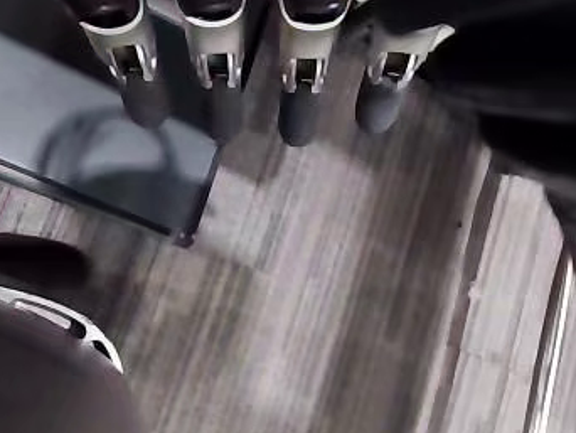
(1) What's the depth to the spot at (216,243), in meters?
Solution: I'd say 0.628 m.
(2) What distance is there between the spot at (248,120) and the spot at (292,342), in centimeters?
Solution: About 29.3 cm.
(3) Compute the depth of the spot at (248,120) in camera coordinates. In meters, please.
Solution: Somewhere near 0.657 m.
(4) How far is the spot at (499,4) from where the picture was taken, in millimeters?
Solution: Its depth is about 63 mm.
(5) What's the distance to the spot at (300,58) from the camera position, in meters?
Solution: I'd say 0.140 m.
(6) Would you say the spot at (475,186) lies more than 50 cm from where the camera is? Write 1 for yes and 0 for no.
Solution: 1
